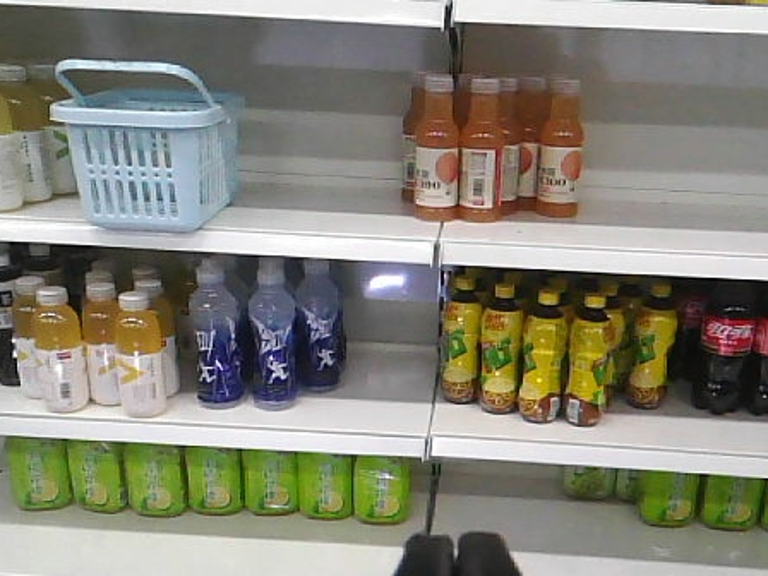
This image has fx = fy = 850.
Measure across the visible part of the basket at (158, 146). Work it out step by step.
True size: about 24.2 cm
Edges: (69, 143), (237, 150)
Apparent size = sqrt((237 - 69)^2 + (150 - 143)^2) = 168 px
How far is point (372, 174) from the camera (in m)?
1.296
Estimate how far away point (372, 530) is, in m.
1.299
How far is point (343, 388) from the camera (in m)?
1.387
